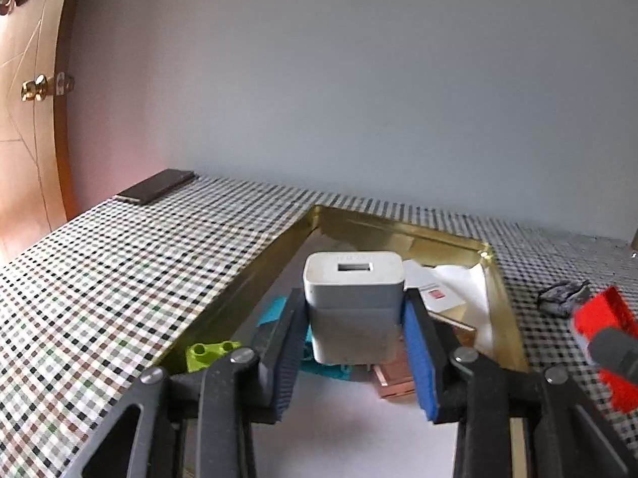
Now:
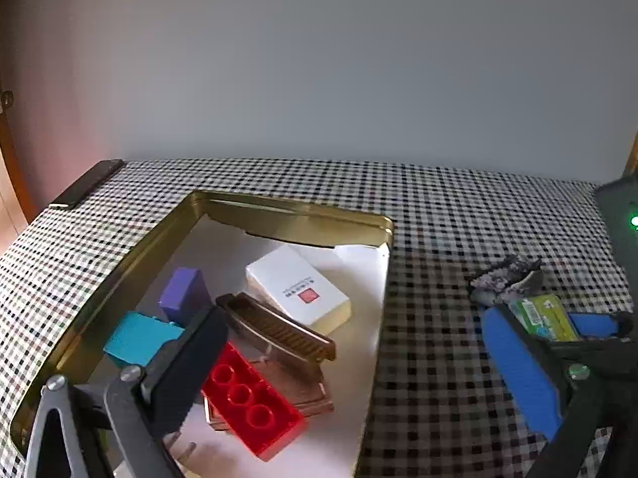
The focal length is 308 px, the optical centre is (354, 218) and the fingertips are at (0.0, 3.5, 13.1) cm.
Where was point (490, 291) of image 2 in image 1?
[555, 302]
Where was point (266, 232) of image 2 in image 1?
[375, 247]
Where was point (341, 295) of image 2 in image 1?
[458, 298]
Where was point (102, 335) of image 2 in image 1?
[233, 318]
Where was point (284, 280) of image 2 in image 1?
[416, 282]
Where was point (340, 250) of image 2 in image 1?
[438, 268]
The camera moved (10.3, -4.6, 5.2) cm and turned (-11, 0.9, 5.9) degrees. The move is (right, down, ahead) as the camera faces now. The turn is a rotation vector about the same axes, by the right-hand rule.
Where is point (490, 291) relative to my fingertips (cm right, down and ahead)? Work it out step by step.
Same point in image 1: (555, 302)
Lens distortion: too large to triangulate
Estimated depth ≈ 22.8 cm
Right of the camera ≈ 11.0 cm
Down from the camera ≈ 5.9 cm
From the fingertips = (right, down, depth) − fingertips = (11.0, 5.9, 22.8) − (0.0, 3.5, 13.1) = (11.0, 2.4, 9.7) cm
Between the fingers? no
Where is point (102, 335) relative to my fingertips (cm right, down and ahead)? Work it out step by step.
Same point in image 1: (233, 318)
Lens distortion: too large to triangulate
Estimated depth ≈ 15.7 cm
Right of the camera ≈ -18.5 cm
Down from the camera ≈ 8.6 cm
From the fingertips = (right, down, depth) − fingertips = (-18.5, 8.6, 15.7) − (0.0, 3.5, 13.1) = (-18.5, 5.1, 2.6) cm
Between the fingers? no
